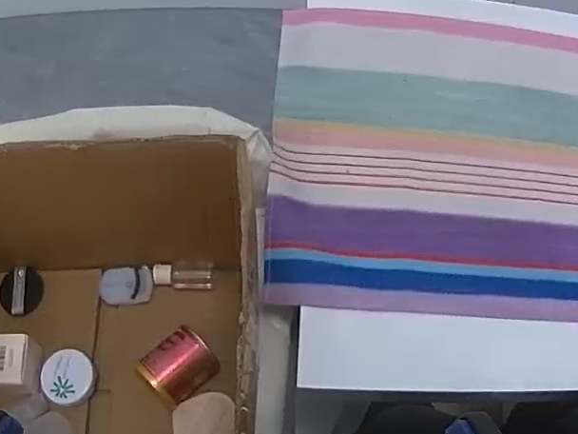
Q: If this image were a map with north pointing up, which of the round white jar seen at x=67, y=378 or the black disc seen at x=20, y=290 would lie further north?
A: the black disc
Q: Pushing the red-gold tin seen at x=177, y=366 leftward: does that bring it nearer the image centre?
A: no
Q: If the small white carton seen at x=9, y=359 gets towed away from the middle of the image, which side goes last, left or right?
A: right
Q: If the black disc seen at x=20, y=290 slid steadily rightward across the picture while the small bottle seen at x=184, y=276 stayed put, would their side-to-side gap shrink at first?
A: yes
